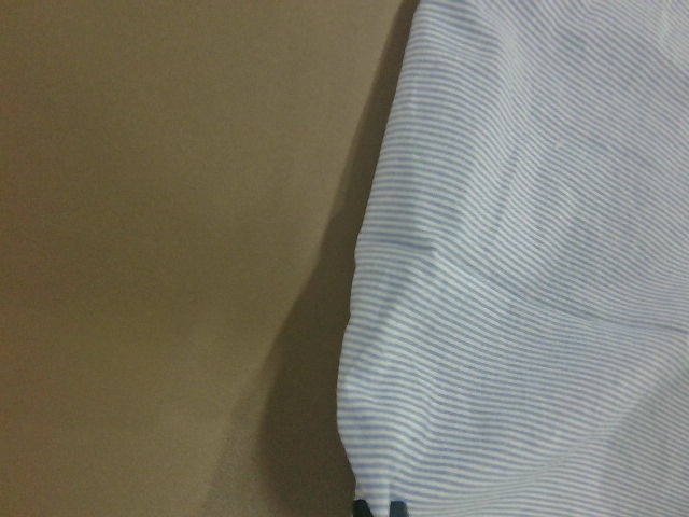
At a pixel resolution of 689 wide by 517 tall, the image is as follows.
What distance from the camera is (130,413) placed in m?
0.161

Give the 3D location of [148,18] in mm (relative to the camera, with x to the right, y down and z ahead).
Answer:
(-61, -75, 155)

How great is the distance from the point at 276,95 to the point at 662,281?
201 mm

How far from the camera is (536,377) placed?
208mm

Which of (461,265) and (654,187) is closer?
(461,265)

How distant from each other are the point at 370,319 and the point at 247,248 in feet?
0.160

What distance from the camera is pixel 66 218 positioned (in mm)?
151

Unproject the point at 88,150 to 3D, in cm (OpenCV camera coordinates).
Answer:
(-7.8, -3.4, 15.2)

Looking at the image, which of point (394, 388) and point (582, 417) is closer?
point (394, 388)

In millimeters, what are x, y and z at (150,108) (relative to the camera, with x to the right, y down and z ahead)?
(-61, -48, 157)

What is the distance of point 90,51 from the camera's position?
150 mm

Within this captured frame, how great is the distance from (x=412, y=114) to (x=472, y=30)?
4.4cm

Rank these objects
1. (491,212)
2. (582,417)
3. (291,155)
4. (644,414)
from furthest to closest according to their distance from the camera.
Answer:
(644,414) > (582,417) > (491,212) > (291,155)

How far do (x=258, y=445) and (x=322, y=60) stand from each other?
138mm

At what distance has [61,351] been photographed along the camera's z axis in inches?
6.02

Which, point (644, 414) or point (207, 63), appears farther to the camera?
point (644, 414)

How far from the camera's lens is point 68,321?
15.3 centimetres

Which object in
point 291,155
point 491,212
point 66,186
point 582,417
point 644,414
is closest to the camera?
point 66,186

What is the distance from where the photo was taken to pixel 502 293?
0.662 feet

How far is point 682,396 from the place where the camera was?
9.99 inches

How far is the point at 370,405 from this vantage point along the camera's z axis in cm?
16.2

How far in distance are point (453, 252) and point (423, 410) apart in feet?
0.190

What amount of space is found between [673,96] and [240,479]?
0.256 m
